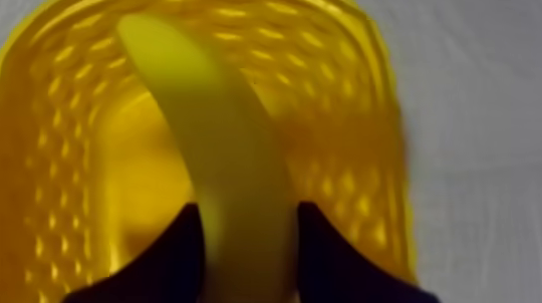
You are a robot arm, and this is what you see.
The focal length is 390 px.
The camera sees pixel (72, 126) at a depth of 201 millimeters.
The distance between the camera and pixel (30, 237) comes out to 155 millimeters.
Given pixel (298, 18) and pixel (508, 240), the farther one from the lens is pixel (508, 240).
Looking through the camera, pixel (431, 199) is about 251 millimeters away.
